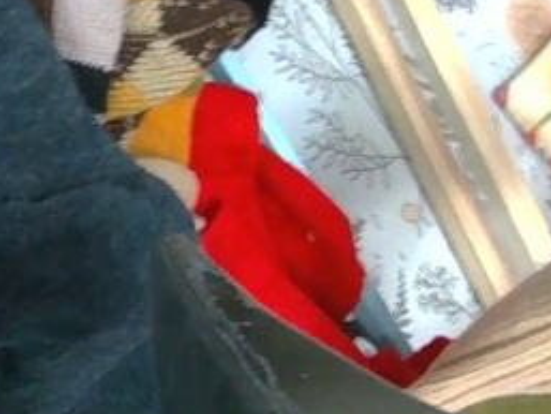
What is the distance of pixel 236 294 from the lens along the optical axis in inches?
4.51

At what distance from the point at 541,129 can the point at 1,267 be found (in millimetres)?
342

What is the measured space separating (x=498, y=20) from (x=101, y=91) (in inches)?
12.52

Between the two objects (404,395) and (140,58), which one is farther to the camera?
(140,58)

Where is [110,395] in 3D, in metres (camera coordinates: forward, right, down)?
(0.214, -0.038, 0.043)

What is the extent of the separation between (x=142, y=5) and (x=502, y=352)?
0.116 m

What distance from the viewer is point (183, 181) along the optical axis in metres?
0.258

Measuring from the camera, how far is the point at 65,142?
0.585ft

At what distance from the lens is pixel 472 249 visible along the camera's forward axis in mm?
443

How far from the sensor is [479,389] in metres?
0.240

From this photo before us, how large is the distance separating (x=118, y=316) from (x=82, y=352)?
0.037ft

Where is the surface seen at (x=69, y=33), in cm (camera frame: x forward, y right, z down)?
(19.8, -4.5, -3.8)

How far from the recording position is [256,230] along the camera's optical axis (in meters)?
0.302

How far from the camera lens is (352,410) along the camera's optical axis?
82 millimetres

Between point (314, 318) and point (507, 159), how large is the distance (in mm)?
139

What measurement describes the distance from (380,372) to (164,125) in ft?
0.342

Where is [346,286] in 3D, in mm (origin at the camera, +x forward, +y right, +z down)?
(303, 20, 24)

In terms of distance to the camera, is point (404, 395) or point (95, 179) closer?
point (404, 395)

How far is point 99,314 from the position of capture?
0.612 ft

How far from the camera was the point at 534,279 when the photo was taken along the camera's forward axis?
0.231 meters

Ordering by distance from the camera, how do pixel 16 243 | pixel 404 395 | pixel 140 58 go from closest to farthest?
pixel 404 395 < pixel 16 243 < pixel 140 58

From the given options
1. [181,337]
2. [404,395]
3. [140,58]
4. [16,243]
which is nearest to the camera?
[404,395]
